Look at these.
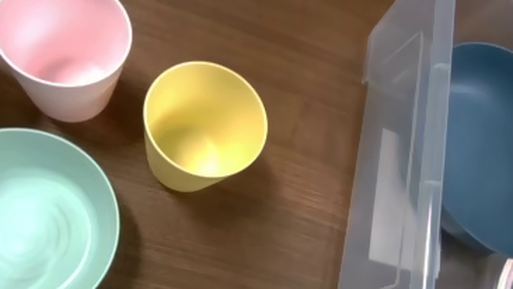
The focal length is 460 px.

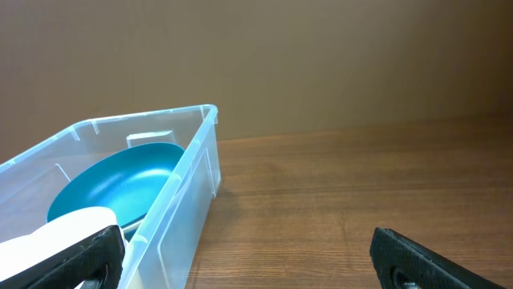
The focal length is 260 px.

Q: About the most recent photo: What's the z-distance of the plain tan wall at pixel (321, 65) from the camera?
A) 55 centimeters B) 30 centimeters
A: A)
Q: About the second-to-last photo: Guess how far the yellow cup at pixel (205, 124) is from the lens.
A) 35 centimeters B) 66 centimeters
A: A)
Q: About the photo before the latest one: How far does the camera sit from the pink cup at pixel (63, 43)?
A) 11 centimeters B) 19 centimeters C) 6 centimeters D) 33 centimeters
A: D)
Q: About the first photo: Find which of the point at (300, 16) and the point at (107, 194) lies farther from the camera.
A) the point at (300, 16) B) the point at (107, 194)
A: A)
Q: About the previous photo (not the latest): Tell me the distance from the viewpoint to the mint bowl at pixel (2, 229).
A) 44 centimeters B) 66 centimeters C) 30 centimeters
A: C)
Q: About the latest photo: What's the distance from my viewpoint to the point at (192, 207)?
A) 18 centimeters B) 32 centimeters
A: B)
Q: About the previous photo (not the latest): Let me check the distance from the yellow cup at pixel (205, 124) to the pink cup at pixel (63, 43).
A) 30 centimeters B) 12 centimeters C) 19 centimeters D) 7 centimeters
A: B)
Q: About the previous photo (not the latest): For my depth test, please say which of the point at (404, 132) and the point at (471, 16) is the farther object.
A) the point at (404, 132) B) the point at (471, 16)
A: B)
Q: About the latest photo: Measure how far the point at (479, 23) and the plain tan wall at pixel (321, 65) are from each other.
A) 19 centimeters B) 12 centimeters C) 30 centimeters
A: C)
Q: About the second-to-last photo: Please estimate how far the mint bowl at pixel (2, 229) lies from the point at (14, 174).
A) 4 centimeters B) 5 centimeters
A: A)
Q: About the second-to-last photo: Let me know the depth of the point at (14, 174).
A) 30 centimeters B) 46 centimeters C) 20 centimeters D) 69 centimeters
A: A)
